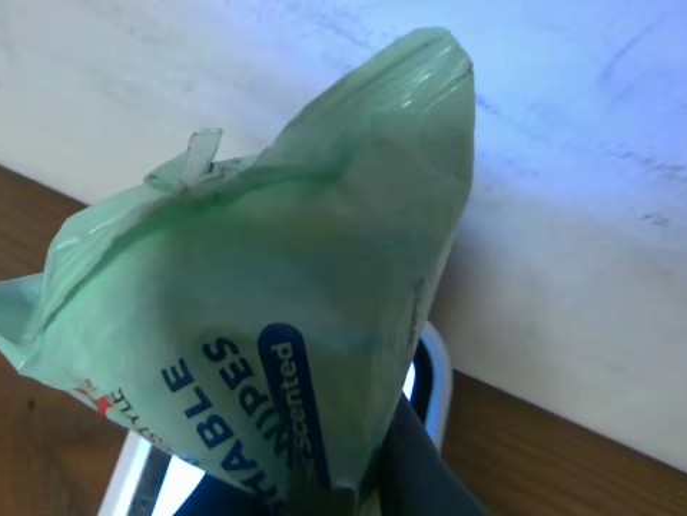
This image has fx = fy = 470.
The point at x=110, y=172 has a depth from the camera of twenty-one centimetres.
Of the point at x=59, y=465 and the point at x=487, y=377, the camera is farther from the point at x=487, y=377.
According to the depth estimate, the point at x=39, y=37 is sixteen centimetres from the camera.
